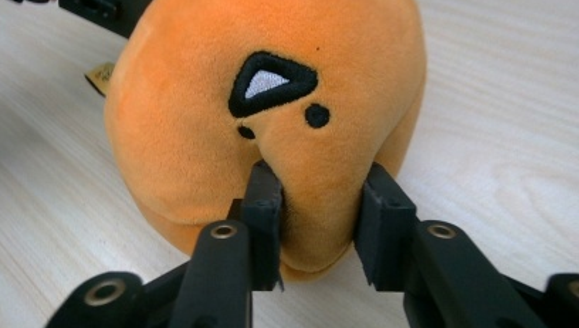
Operator: Find the difference in distance from the camera, point 562,243 versus point 119,315. Report lengths in inches. Format: JSON
Robot: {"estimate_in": 3.3}
Operator: Find the difference in distance from the camera, point 507,216 versus point 345,205. Report lengths in inches. Format: JSON
Robot: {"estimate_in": 2.3}
Operator: Find the difference in distance from the camera, point 389,311 versus point 209,210. Report lengths in inches. Format: JSON
Robot: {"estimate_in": 1.5}
Operator: Find the difference in distance from the camera, point 430,51 versus the black embroidered triangle located at 271,81. Report lengths in inches. Format: JSON
Robot: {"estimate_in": 4.6}
Operator: Checking: how far is the black embroidered triangle located at 271,81 from point 507,216, in inches? Format: JSON
Robot: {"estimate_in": 5.3}
